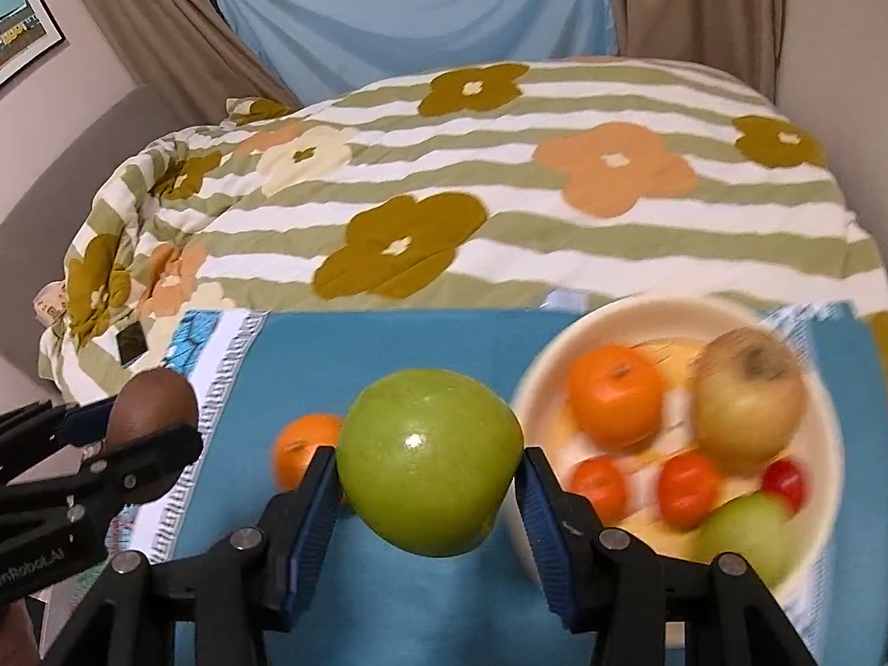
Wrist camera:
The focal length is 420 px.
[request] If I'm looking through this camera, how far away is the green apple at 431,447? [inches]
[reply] 3.6 inches
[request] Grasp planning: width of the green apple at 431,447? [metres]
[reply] 0.045 metres
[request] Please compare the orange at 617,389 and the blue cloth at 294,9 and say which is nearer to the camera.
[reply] the orange
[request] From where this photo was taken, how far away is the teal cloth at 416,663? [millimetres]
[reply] 187 millimetres
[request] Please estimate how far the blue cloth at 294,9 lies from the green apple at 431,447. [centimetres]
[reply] 160.9 centimetres
